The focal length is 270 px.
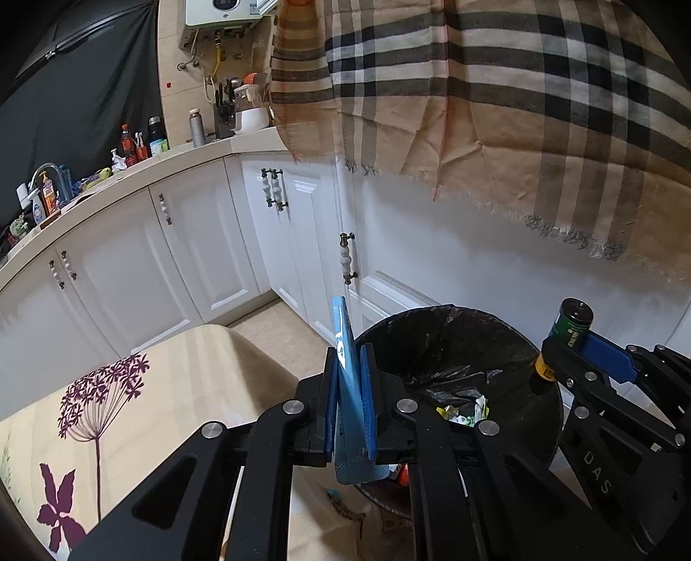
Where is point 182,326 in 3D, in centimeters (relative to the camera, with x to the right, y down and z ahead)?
(-72.3, 16.1, 97.2)

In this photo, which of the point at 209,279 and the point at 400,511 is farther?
the point at 209,279

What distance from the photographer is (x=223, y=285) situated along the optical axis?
1.038 metres

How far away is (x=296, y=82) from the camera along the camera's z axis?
0.312 metres

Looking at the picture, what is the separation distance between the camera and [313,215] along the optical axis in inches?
23.76

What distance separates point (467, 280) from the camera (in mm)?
352

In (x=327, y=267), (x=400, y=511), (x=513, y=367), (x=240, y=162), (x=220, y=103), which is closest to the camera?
(x=400, y=511)

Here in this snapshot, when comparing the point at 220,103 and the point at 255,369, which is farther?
the point at 220,103

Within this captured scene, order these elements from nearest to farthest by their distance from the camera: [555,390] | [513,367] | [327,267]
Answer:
[555,390], [513,367], [327,267]

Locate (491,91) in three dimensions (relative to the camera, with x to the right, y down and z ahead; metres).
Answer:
(0.126, -0.177, 0.161)

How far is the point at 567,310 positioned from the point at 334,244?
1.675 feet

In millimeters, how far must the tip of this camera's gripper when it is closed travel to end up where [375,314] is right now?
456

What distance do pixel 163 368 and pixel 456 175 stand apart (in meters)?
0.344

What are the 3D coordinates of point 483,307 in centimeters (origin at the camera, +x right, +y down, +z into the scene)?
(19.3, 2.7, 34.8)

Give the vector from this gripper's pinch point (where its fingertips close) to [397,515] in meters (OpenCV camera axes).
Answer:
(0.040, 0.153, 0.027)

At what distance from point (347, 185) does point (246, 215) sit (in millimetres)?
645

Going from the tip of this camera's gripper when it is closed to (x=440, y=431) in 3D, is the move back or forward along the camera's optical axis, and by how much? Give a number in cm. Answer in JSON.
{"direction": "back", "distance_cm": 6.7}

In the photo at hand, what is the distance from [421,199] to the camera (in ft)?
1.160

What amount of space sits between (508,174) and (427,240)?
0.191 meters

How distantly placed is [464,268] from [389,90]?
25.5 centimetres

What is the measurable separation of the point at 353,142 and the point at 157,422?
0.391 m

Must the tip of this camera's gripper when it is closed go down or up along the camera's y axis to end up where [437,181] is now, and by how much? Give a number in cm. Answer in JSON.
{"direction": "up", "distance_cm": 14.4}

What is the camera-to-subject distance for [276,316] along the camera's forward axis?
116.9cm

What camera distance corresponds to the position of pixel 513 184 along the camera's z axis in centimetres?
19.5

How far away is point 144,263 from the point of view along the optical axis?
0.754 m

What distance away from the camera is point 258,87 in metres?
0.878
